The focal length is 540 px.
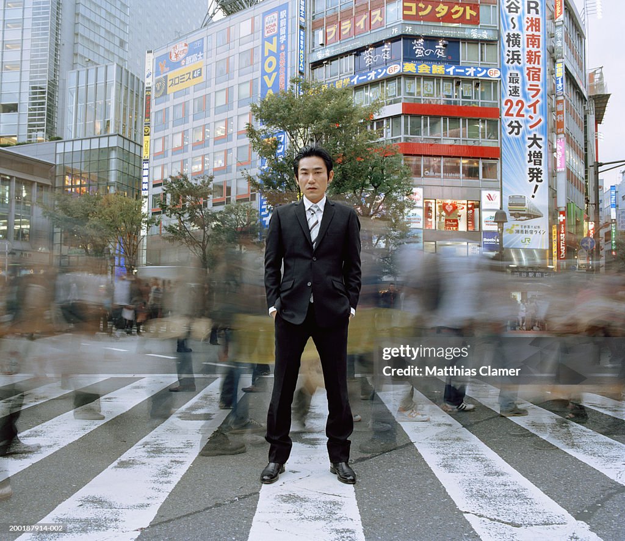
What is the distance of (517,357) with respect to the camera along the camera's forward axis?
15.7ft

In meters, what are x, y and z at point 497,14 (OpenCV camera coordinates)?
(11.67, -16.13, 33.91)

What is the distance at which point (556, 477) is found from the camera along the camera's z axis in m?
3.44

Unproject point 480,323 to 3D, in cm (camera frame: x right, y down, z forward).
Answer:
(157, 49, 504)

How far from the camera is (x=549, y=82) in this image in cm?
3362

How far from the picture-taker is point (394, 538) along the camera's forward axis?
2484 mm

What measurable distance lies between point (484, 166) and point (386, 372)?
104 feet

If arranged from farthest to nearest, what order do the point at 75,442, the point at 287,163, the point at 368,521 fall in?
the point at 287,163 > the point at 75,442 > the point at 368,521

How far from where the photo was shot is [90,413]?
536cm

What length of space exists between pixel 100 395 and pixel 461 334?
13.8 feet

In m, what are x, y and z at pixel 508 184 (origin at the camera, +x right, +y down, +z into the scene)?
(11.77, -5.18, 32.28)

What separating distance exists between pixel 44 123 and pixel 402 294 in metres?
75.6

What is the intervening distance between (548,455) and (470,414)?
144 cm

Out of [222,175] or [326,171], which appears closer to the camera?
[326,171]

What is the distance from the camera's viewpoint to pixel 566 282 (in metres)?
5.46

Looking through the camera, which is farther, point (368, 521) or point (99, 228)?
point (99, 228)

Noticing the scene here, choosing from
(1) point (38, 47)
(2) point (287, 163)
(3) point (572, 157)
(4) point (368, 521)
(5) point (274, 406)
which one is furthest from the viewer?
(1) point (38, 47)

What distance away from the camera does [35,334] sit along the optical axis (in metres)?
4.59

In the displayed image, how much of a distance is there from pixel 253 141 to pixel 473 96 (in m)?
19.2

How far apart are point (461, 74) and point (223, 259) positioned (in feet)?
106

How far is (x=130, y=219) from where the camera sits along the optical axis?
1072 inches

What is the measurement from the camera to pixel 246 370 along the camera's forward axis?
4.80m

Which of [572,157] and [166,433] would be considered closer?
[166,433]
